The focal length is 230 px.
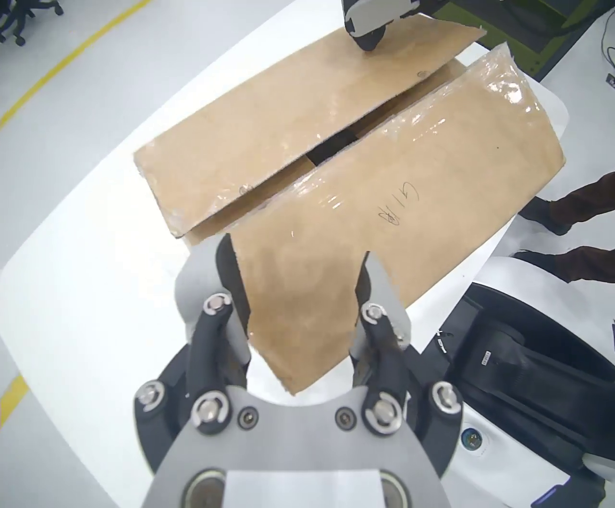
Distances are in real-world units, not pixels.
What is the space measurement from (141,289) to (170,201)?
0.231m

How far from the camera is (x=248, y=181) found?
0.565 feet

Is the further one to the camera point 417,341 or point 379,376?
point 417,341

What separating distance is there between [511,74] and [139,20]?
2.216 m

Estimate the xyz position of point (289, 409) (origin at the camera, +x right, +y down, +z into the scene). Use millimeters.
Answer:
(-3, 41, 60)

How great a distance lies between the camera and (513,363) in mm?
582

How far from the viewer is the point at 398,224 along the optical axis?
17.5 centimetres

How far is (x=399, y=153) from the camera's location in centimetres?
18.1

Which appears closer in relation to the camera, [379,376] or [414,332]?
[379,376]

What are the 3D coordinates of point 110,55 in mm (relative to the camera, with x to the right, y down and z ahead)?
(-1178, -1258, 1292)

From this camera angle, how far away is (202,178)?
0.585 feet

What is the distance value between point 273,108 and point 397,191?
4.95 inches

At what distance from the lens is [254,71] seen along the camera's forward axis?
1.382 ft

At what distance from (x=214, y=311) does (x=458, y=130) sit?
23.3cm

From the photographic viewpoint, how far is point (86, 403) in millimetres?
301

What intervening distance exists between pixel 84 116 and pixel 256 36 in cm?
139.4

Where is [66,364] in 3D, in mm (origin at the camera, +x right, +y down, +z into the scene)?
(-347, 159, 314)

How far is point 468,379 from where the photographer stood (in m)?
0.625

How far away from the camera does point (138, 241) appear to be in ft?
1.166

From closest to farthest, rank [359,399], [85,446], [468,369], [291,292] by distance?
[359,399] → [291,292] → [85,446] → [468,369]

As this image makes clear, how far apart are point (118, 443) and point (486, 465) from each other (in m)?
0.731

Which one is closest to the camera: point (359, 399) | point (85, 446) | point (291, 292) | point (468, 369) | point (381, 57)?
point (359, 399)

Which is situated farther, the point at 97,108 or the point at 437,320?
the point at 97,108
